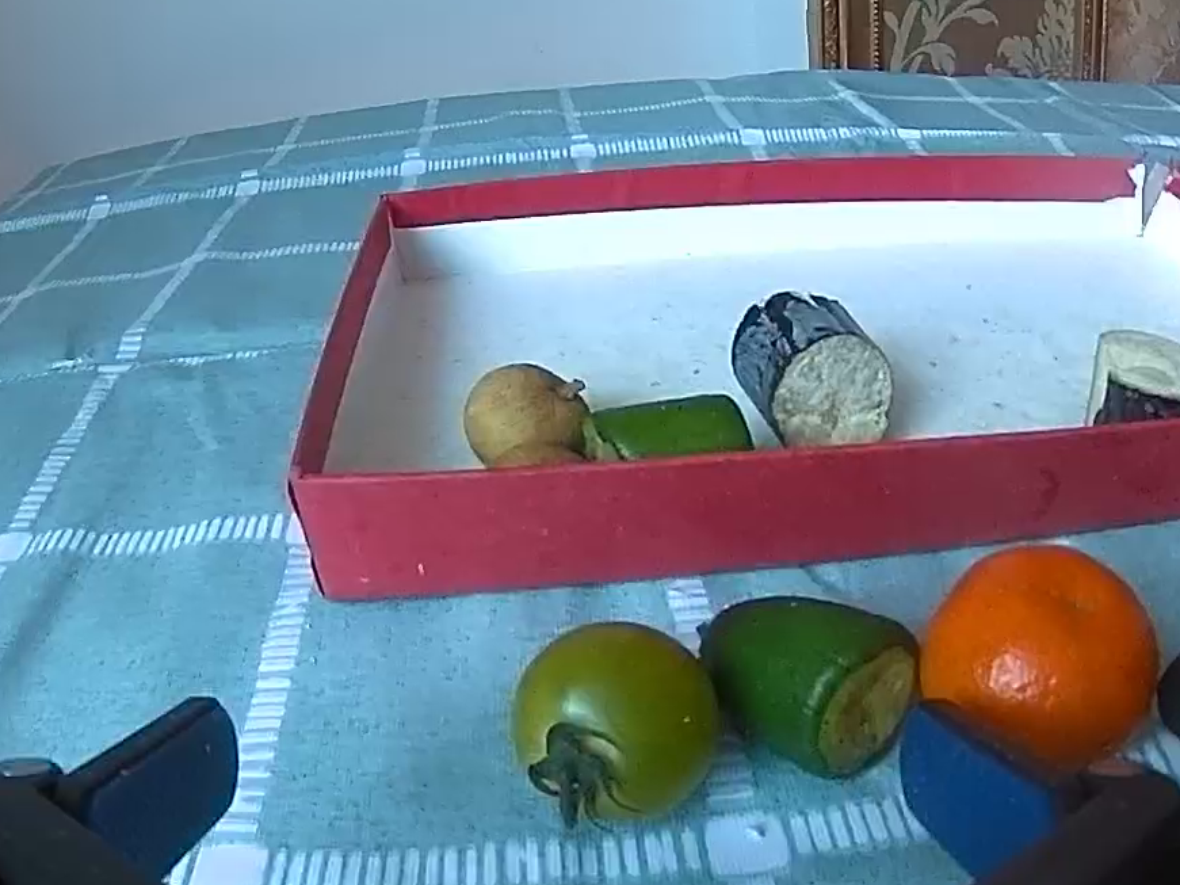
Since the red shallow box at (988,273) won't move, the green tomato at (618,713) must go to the right in the image to meet it.
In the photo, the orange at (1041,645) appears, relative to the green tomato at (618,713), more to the right.
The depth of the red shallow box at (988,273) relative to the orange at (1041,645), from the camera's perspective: farther.
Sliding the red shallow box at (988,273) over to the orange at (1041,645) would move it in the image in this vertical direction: down.
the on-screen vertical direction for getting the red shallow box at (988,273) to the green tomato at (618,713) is down
